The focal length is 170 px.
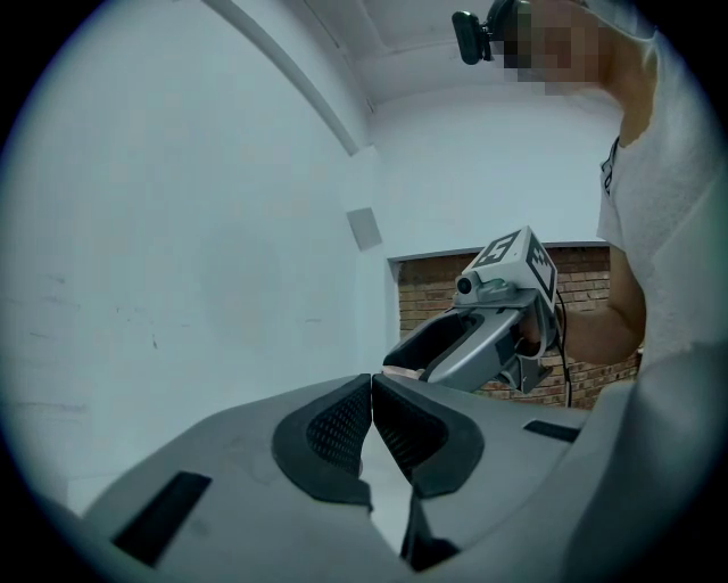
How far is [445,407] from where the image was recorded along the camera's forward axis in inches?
2.32

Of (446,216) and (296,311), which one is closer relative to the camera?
(296,311)

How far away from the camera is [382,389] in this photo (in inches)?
3.55

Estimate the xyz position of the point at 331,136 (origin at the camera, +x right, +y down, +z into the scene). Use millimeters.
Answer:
(-197, -871, 749)

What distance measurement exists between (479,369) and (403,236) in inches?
36.26

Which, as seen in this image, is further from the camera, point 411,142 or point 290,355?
point 411,142

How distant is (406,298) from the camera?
1038 millimetres

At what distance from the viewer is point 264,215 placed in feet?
1.393

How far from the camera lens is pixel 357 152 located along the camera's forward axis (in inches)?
36.27

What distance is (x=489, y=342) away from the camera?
3.91 inches

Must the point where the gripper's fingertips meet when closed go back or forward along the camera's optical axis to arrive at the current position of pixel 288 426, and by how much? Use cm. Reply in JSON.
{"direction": "back", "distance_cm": 6.1}

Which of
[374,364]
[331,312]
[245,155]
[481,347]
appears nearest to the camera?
[481,347]

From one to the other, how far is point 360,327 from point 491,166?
1237 mm

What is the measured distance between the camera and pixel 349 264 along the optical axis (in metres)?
0.864

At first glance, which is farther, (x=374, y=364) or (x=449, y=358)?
(x=374, y=364)

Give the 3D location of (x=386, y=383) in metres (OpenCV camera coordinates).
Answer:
(0.011, 0.051, 0.090)

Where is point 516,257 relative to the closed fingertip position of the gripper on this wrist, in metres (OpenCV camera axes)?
(0.124, -0.084, 0.011)

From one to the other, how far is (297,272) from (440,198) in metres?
0.869

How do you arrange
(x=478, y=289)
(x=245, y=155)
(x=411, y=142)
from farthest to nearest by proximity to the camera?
1. (x=411, y=142)
2. (x=245, y=155)
3. (x=478, y=289)

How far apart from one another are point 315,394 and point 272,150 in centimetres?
68.6

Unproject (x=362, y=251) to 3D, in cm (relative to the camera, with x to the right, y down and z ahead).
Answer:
(-2.7, -23.7, 96.1)

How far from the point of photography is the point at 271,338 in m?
0.430

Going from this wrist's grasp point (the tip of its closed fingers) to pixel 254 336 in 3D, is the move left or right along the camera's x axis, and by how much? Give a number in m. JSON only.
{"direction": "left", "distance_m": 0.294}

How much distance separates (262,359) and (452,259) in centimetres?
102.4

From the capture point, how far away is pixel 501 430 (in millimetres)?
43

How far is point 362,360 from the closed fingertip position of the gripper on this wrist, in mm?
814

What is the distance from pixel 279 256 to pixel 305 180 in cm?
34.7
